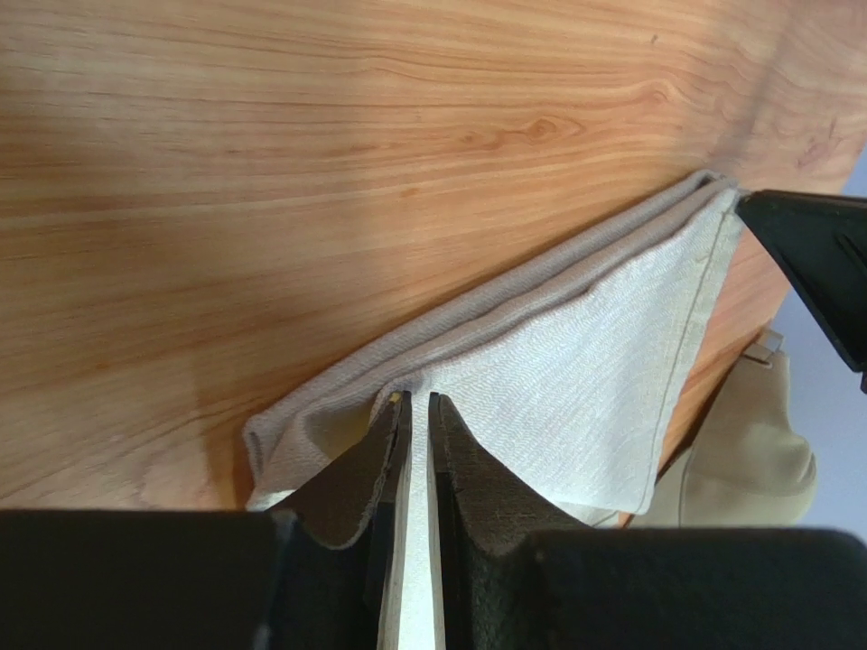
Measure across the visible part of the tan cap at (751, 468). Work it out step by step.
Real size ≈ 11.2 cm
Endpoints: (698, 433), (809, 507)
Size in the image = sqrt((809 - 698)^2 + (507 - 433)^2) = 133 px
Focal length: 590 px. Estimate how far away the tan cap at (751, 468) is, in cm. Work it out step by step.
Distance from the camera = focal length * real size / size in the image = 590 * 11.2 / 133 = 49.7 cm
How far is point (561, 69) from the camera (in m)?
0.157
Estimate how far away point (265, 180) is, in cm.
11.1
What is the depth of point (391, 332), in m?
0.159
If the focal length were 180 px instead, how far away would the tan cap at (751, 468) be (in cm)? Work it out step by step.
Distance from the camera = focal length * real size / size in the image = 180 * 11.2 / 133 = 15.2 cm
